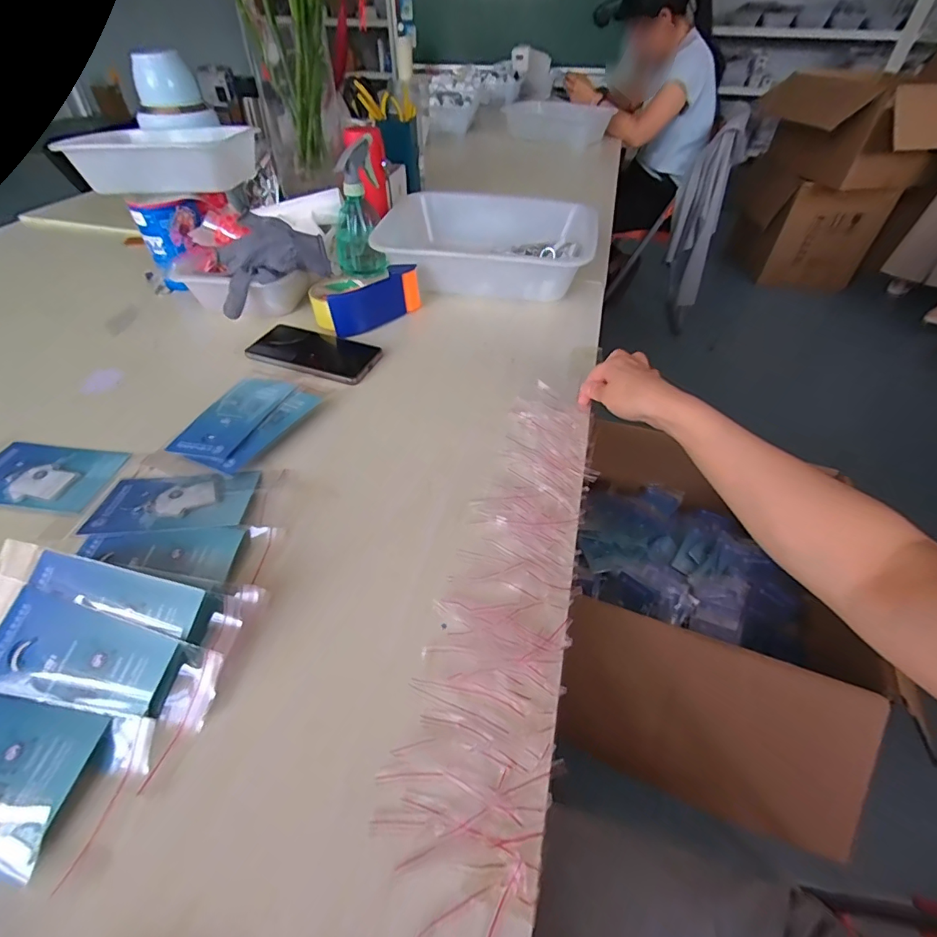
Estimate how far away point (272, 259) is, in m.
0.62
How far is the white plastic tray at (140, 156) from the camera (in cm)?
69.5
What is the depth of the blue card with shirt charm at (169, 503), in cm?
42.7
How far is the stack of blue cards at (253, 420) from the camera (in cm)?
51.2
